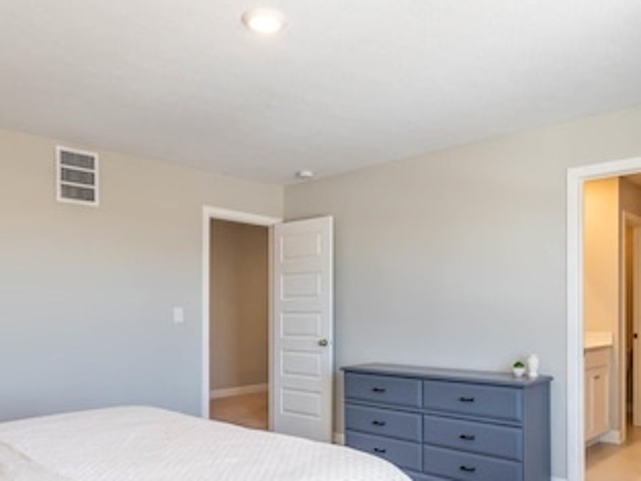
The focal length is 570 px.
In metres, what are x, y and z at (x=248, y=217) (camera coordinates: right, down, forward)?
(-0.61, -0.17, 5.14)

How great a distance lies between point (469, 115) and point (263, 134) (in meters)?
1.33

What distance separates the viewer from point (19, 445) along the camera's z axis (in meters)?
2.12

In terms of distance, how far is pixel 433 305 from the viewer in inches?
165

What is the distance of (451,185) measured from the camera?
13.7ft

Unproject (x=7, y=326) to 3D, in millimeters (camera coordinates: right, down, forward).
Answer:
(-1992, 573, 3740)

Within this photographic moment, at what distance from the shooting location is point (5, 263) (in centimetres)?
378

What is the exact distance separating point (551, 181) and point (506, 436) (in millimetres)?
1643

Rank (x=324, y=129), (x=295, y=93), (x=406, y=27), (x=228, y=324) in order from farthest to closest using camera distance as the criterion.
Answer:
(x=228, y=324) → (x=324, y=129) → (x=295, y=93) → (x=406, y=27)

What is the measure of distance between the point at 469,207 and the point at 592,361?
166 centimetres

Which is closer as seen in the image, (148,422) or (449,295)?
(148,422)

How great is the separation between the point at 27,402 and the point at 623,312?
15.6ft

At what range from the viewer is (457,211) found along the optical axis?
411cm

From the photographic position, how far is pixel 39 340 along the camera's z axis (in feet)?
12.6

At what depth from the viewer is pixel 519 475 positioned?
3.10 m

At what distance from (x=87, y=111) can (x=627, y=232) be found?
484cm

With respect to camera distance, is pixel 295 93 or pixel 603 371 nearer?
pixel 295 93

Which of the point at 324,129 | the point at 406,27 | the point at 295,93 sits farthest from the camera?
the point at 324,129

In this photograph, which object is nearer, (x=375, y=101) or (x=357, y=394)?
(x=375, y=101)

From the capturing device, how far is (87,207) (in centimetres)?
419

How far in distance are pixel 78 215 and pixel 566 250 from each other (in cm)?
330

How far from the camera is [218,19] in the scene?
243cm

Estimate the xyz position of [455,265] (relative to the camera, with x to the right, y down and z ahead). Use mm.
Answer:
(997, 193, 4086)
